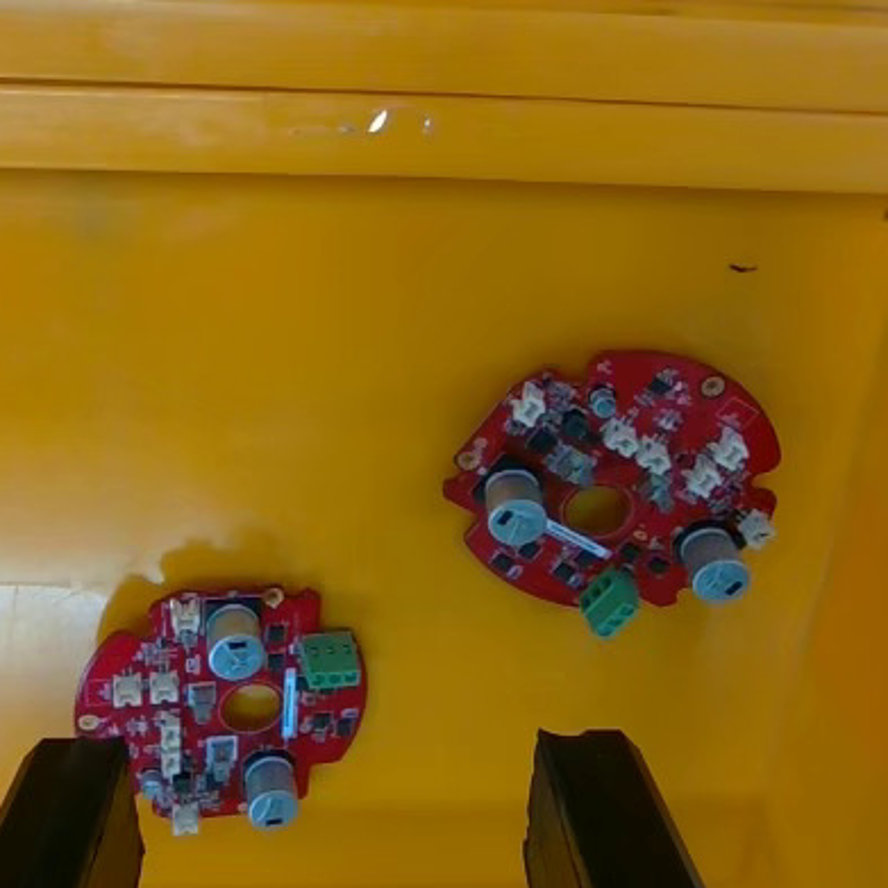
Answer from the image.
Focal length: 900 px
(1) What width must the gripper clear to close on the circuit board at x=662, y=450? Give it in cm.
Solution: 8.7 cm.
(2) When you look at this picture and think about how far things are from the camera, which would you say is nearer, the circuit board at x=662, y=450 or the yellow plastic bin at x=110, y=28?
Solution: The yellow plastic bin.
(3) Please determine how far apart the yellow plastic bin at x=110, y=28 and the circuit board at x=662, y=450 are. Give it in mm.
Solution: 179 mm.
